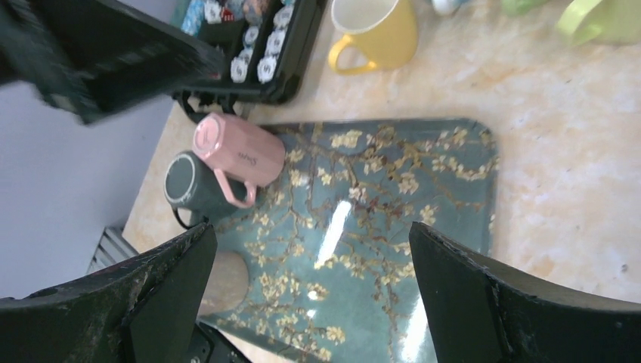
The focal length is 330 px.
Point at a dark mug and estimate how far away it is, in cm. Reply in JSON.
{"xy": [193, 185], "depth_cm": 44.2}
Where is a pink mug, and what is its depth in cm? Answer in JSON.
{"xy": [237, 151], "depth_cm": 41.2}
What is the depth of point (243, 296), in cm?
46.8
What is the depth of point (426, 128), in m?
0.381
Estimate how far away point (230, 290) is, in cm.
44.9
